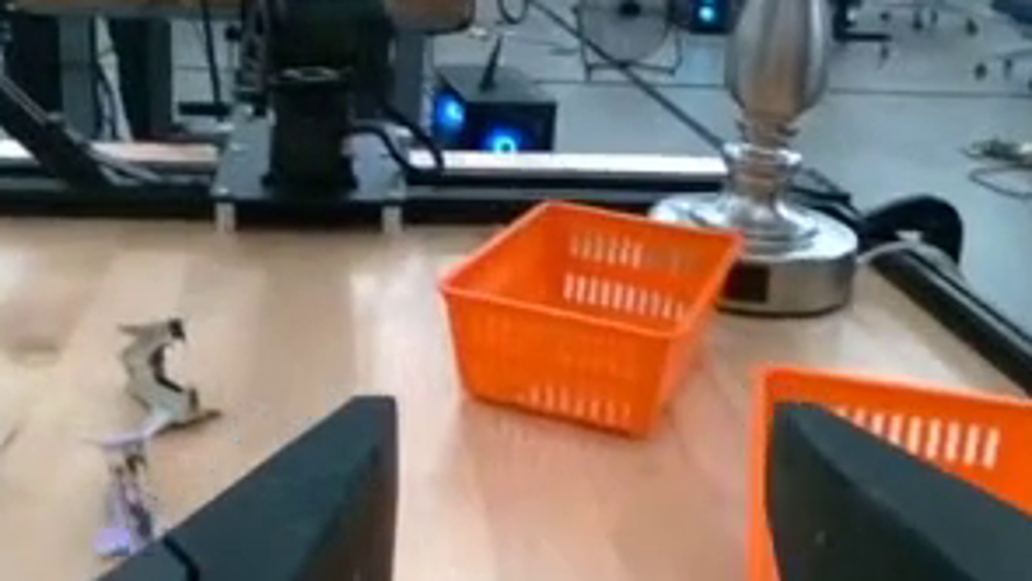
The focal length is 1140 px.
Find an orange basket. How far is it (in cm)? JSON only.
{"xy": [638, 292], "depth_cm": 62.3}
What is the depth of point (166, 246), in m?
0.70
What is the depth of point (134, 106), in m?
2.25
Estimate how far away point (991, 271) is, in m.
3.20
